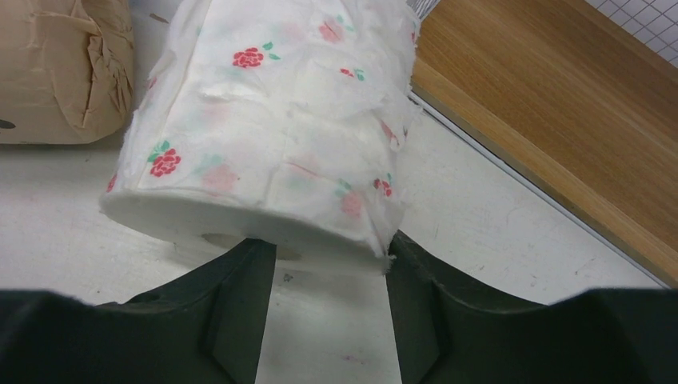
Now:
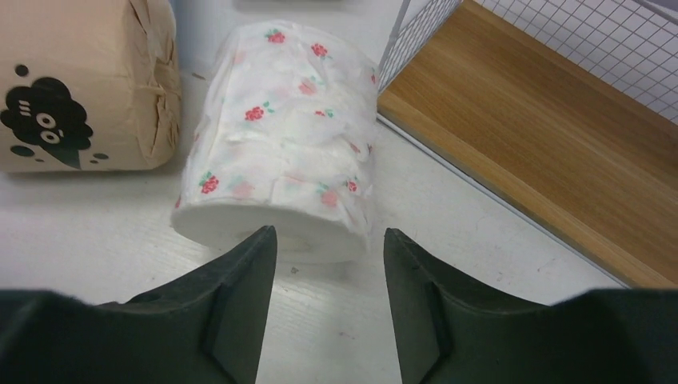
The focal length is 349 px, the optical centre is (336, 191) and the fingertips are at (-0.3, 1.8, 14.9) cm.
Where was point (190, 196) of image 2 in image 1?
[131, 177]
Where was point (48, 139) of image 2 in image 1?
out of view
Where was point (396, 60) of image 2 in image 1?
[416, 9]
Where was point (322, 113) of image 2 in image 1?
[350, 72]
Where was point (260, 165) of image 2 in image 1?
[251, 142]
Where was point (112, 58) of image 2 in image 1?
out of view
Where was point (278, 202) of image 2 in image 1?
[277, 205]
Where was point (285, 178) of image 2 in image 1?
[289, 168]
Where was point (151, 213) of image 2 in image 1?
[94, 202]
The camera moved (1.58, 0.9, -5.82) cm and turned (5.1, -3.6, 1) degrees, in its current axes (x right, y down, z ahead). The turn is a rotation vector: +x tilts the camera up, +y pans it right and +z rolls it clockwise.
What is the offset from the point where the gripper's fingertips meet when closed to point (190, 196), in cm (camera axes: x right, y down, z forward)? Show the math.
In image 1: (131, 177)
Lens distortion: small
Corrected for the turn = (131, 177) rotated by (-5.1, 3.6, -1) degrees = (159, 211)
Shift in x = 159 - 190 = -31 px
Pixels from centre = 159 - 336 = -177 px
Depth = (focal length × move right - pixels from centre × move ahead) / shift = (349 × 1.58 - (-177) × (-5.82)) / (-31) = (551.42 - 1030.14) / (-31) = -478.72 / (-31) = 15.4 cm
Right of the camera = (x - centre x) × depth / focal length = (190 - 336) × 15.4 / 349 = -6.4 cm
Down from the camera = (y - centre y) × depth / focal length = (196 - 191) × 15.4 / 349 = 0.2 cm
From the fingertips = (right, down, depth) - fingertips = (-6.4, 0.2, 15.4) - (-0.3, 1.8, 14.9) = (-6.1, -1.6, 0.5) cm
Would closing now pinch that exact spot? no
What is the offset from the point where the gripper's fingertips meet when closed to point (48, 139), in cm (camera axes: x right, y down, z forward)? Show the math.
In image 1: out of view, so can't triangulate
Estimated depth ≈ 18.4 cm
Right of the camera ≈ -15.5 cm
Down from the camera ≈ -2.8 cm
From the fingertips = (right, down, depth) - fingertips = (-15.5, -2.8, 18.4) - (-0.3, 1.8, 14.9) = (-15.2, -4.6, 3.5) cm
Would closing now pinch that exact spot? no
